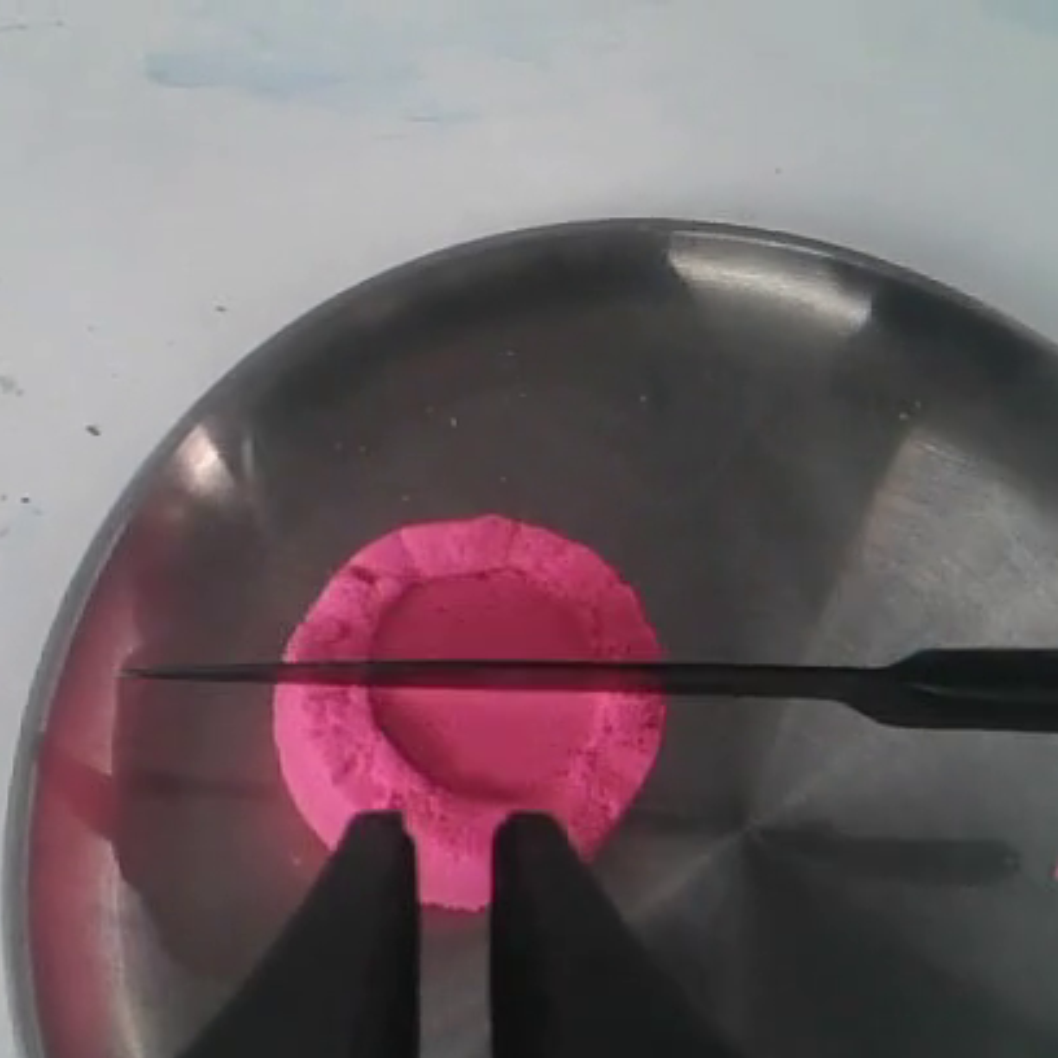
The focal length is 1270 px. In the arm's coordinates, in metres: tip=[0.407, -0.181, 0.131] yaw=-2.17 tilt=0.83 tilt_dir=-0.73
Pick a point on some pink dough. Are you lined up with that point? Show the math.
Pink dough: pixel (491, 584)
Where the gripper would land if lowered vertically: (353, 1038)
Offset right in the image ~ 0.019 m
Offset up in the image ~ 0.071 m
Image right, in the arm's axes = (cos(yaw), sin(yaw)) = (cos(-2.17), sin(-2.17)) = (-0.564, -0.826)
Image up, in the arm's axes = (-sin(yaw), cos(yaw)) = (0.826, -0.564)
Move = offset right * image right + offset up * image up = 0.019 * (-0.564, -0.826) + 0.071 * (0.826, -0.564) = (0.048, -0.056) m
Goal = tip + move = (0.407, -0.181) + (0.048, -0.056) = (0.455, -0.237) m
Distance to move = sqrt(0.048**2 + (-0.056)**2) = 0.074 m
Lined up (within 0.02 m)? 0.074 >= 0.02, so no
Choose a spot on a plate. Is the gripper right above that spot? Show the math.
Plate: pixel (989, 945)
Where the gripper would land if lowered vertically: (353, 1038)
Offset right in the image ~ 0.120 m
Offset up in the image ~ 0.019 m
Image right, in the arm's axes = (cos(yaw), sin(yaw)) = (cos(-2.17), sin(-2.17)) = (-0.564, -0.826)
Image up, in the arm's axes = (-sin(yaw), cos(yaw)) = (0.826, -0.564)
Move = offset right * image right + offset up * image up = 0.120 * (-0.564, -0.826) + 0.019 * (0.826, -0.564) = (-0.052, -0.110) m
Goal = tip + move = (0.407, -0.181) + (-0.052, -0.110) = (0.355, -0.291) m
Distance to move = sqrt((-0.052)**2 + (-0.110)**2) = 0.122 m
Lined up (within 0.02 m)? 0.122 >= 0.02, so no
